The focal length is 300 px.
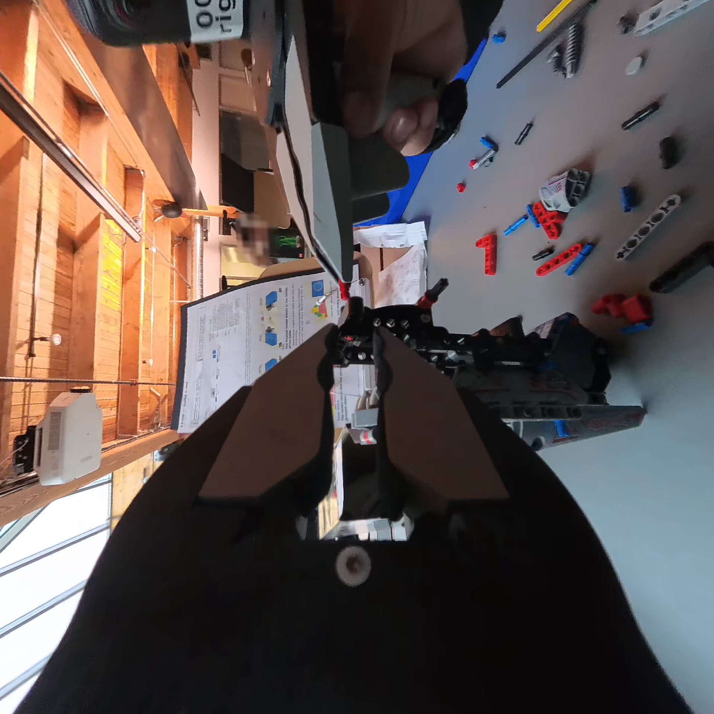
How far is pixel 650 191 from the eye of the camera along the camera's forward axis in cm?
17.4

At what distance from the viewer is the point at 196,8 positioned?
0.149 metres

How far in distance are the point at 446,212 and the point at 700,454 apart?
0.339 metres

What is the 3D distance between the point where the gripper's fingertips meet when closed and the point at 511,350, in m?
0.085

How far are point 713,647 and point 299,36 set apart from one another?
1.121 feet

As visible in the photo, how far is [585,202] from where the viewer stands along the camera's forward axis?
0.212 metres

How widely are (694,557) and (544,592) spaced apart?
0.194 meters

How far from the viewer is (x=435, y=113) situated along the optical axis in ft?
0.595

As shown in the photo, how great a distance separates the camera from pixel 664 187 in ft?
0.550

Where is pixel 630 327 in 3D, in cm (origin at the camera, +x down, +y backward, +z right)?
(-1.8, -18.0, 16.4)

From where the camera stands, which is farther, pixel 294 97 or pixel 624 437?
pixel 624 437

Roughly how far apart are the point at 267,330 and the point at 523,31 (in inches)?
19.59

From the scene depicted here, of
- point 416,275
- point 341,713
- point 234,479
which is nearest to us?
point 341,713

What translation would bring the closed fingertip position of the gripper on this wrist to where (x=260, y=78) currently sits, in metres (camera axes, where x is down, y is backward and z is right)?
(-0.143, -0.018, -0.055)

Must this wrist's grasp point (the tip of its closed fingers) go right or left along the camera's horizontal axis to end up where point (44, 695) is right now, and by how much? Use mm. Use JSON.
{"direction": "left", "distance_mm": 42}

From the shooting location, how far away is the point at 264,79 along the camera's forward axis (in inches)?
6.41

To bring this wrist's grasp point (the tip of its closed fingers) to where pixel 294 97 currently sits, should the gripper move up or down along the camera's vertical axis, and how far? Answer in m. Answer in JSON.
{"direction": "up", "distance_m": 0.103}

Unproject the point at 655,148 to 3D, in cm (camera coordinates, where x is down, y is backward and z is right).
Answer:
(-12.0, -17.2, 17.1)

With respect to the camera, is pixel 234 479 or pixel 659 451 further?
pixel 659 451

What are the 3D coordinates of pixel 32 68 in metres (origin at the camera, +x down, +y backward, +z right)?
(-2.773, -2.876, -3.119)

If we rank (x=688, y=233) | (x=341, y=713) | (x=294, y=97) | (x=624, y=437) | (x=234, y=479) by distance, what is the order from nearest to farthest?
(x=341, y=713), (x=234, y=479), (x=294, y=97), (x=688, y=233), (x=624, y=437)

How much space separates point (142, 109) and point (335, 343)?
6288 mm

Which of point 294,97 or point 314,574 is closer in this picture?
point 314,574

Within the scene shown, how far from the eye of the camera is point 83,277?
3.874m

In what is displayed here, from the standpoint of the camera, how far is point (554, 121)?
23.5 centimetres

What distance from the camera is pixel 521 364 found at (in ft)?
0.547

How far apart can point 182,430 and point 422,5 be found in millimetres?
708
